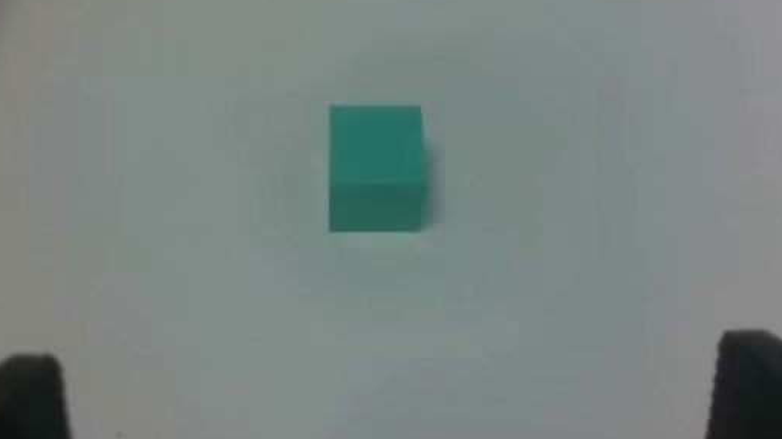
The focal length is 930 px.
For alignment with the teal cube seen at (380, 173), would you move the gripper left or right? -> right
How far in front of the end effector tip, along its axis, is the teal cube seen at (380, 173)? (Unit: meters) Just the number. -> 0.251
